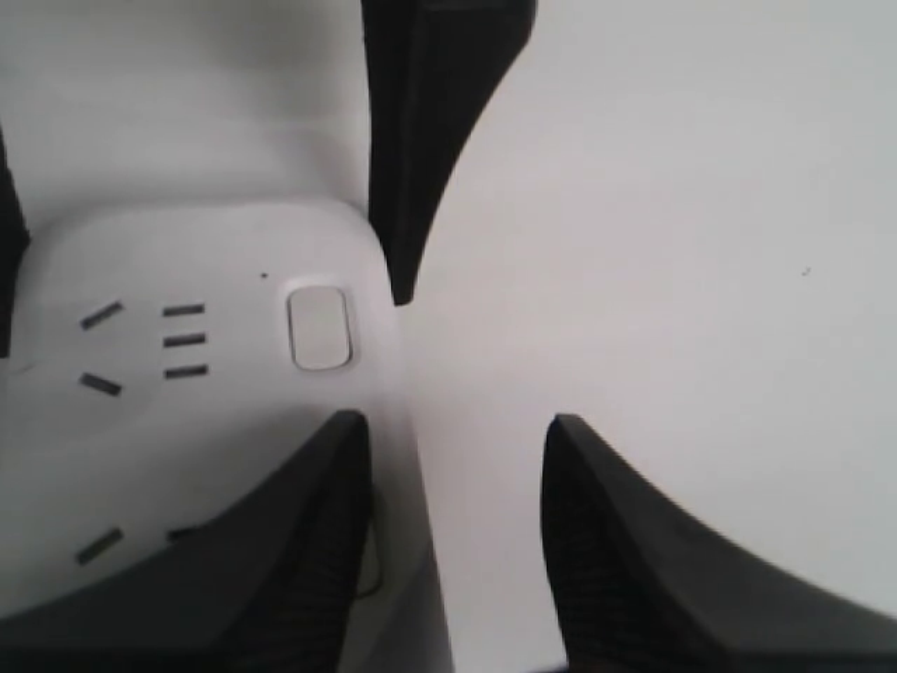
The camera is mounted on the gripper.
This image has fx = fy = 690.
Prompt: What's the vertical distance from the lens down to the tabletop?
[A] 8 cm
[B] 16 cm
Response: [B] 16 cm

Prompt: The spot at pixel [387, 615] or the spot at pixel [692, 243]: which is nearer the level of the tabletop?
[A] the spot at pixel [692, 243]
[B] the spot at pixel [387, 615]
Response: [A] the spot at pixel [692, 243]

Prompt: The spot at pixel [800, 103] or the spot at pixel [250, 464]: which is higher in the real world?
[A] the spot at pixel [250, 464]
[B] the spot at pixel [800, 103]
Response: [A] the spot at pixel [250, 464]

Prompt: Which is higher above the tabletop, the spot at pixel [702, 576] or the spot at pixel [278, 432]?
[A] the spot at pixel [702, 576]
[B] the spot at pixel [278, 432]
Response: [A] the spot at pixel [702, 576]

